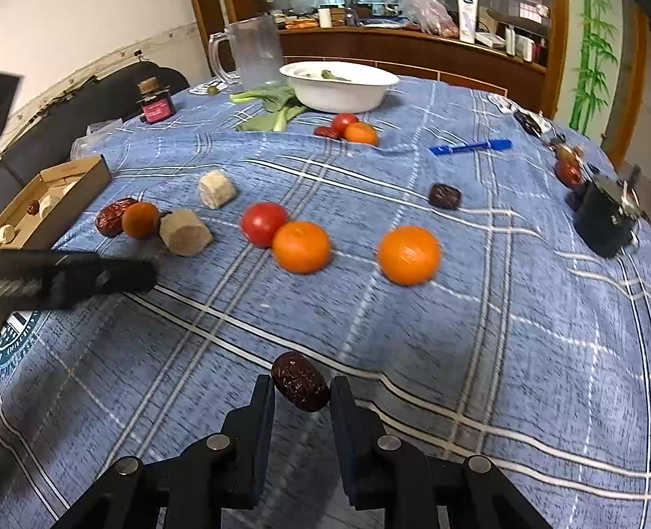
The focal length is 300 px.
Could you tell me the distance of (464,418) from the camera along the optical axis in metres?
0.12

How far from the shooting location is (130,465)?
52 mm

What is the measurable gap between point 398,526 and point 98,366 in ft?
0.62

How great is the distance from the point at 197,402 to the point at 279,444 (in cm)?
4.8

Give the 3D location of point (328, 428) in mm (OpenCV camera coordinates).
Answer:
(3, 73, 120)

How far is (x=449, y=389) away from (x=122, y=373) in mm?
182

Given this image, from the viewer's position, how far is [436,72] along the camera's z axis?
714 mm

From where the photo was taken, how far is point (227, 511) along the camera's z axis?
9.3 cm

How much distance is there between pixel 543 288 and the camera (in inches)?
6.34

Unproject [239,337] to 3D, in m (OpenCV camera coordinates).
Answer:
(-0.047, 0.039, 0.155)

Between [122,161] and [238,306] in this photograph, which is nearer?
[238,306]

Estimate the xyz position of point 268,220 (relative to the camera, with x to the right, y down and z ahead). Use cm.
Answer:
(-3.5, -2.8, 18.7)

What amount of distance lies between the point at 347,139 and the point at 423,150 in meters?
0.08

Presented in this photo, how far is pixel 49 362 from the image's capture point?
0.467 feet

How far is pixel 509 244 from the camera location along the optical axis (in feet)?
0.61

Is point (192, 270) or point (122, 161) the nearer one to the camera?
point (192, 270)

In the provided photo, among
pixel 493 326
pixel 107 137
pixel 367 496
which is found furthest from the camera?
pixel 107 137

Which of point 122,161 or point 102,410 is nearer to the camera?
point 102,410

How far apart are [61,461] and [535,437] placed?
265 millimetres

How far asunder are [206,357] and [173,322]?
36 millimetres

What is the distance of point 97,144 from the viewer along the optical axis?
0.42 m

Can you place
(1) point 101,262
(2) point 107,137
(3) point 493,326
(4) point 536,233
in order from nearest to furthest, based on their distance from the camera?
(1) point 101,262 → (3) point 493,326 → (4) point 536,233 → (2) point 107,137

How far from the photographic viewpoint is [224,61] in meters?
1.27
